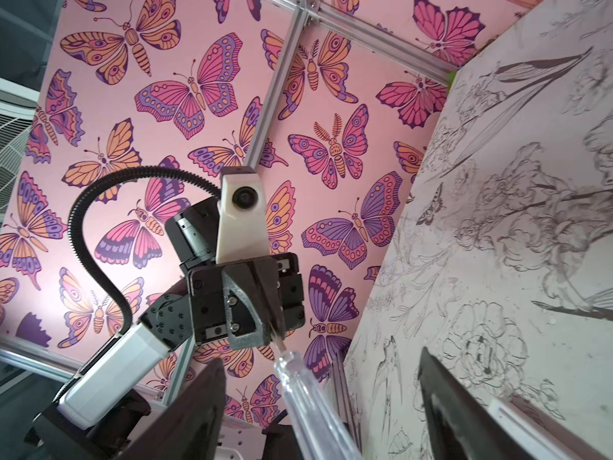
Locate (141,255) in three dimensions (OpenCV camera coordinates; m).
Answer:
(-0.427, 0.061, 0.704)

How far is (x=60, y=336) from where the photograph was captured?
736 mm

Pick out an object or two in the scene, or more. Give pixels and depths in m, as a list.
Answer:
- butterfly wall [158, 99]: 0.659 m
- flower-printed table [557, 358]: 0.189 m
- screwdriver [306, 394]: 0.109 m

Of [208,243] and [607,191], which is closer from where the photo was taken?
[607,191]

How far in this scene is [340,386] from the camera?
61.6 cm

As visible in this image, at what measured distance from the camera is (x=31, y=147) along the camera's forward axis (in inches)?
26.95

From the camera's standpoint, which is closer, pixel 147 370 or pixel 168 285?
pixel 147 370

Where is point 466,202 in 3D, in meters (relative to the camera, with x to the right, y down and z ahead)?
(0.236, -0.038, 0.366)

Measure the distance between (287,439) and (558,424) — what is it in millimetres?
360

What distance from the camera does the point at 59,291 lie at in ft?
2.372

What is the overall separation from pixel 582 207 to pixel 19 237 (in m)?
1.092

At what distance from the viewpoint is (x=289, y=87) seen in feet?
2.110

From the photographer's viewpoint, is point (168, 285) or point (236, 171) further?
point (168, 285)

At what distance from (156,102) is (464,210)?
721mm

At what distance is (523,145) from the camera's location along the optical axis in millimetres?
292

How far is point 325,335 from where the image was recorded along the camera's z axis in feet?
2.355

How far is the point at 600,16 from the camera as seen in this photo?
0.803 ft

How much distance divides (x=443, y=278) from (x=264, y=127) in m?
0.500
